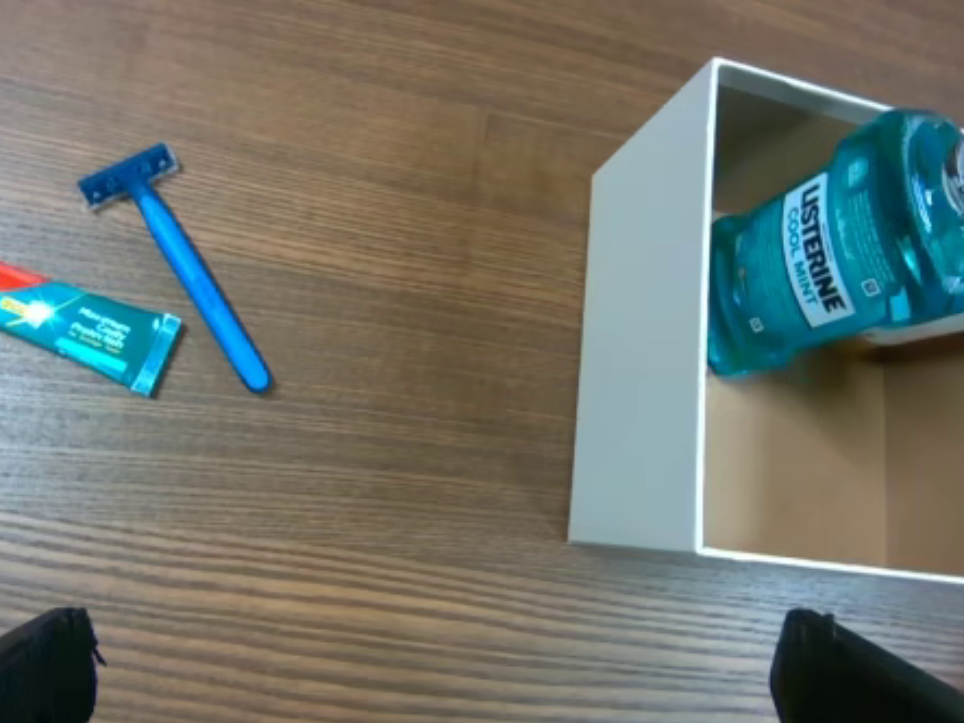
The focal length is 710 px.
The blue razor @ column 125, row 181 lies roughly 11 inches from the fingertips.
The toothpaste tube is positioned to the gripper's left.
The gripper's remaining advance to be level with the toothpaste tube is 8 inches.
